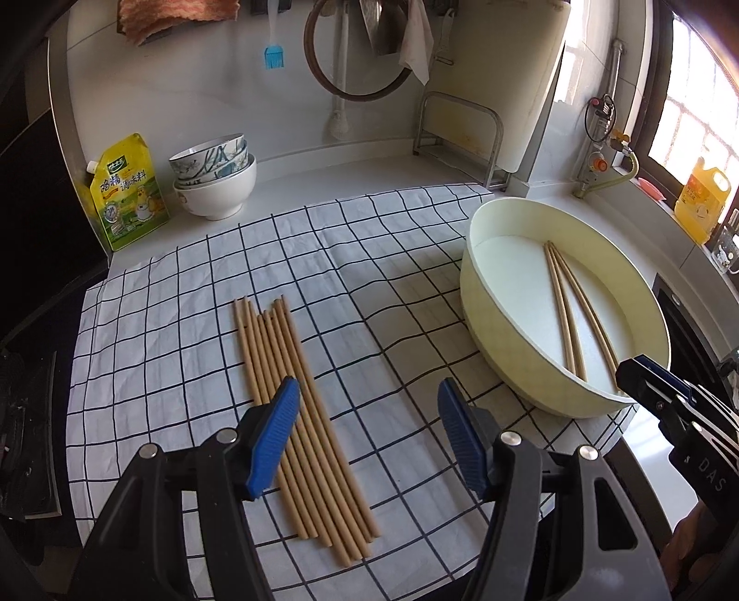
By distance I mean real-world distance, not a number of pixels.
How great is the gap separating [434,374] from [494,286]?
0.12 m

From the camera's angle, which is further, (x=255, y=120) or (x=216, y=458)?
(x=255, y=120)

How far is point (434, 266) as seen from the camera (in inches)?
12.98

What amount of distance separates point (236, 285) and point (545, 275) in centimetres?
36.8

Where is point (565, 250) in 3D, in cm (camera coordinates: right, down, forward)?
(29.2, -8.8, 33.9)

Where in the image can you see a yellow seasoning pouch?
(127, 194)

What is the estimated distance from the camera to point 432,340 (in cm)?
26.0

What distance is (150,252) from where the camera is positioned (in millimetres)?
331

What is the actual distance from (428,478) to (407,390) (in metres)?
0.07

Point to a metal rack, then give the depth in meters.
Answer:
(461, 133), 0.452 meters

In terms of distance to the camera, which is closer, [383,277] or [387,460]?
[387,460]

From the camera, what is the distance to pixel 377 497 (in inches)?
6.78

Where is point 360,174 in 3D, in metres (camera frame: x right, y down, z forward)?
(-0.015, -0.253, 0.487)

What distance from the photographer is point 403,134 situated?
0.54 metres

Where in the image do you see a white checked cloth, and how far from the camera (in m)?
(392,258), 0.334 m

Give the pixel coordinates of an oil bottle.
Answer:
[701,199]

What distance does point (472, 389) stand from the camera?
22.9cm

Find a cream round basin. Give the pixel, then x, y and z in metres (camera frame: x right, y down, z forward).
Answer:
(471, 258), at (0.085, -0.043, 0.220)

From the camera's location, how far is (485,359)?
251mm

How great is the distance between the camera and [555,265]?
0.31m

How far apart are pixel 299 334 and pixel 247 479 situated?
0.20 m
